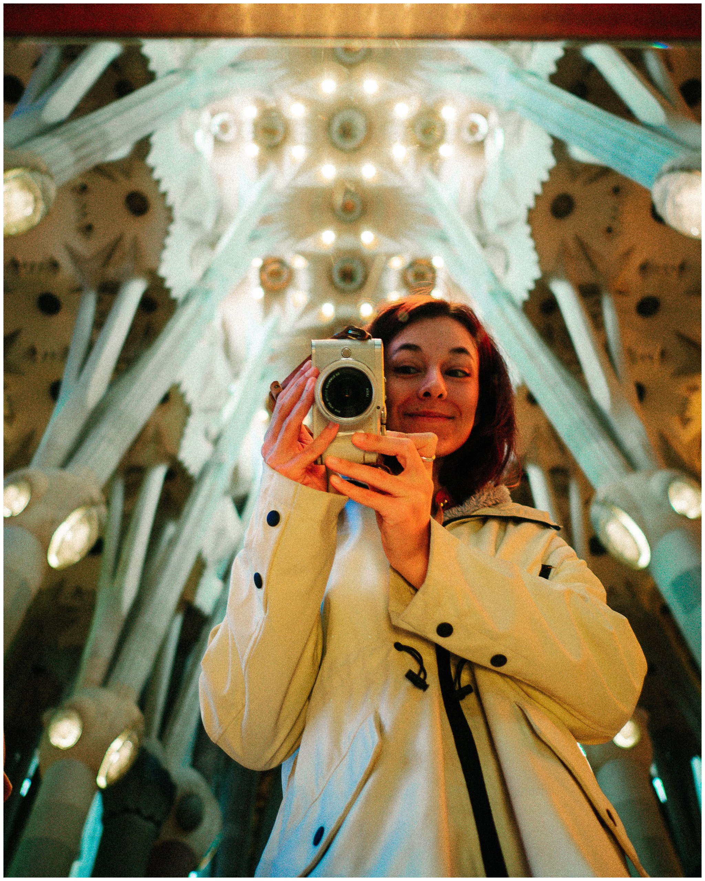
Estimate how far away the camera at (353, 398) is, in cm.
72.8
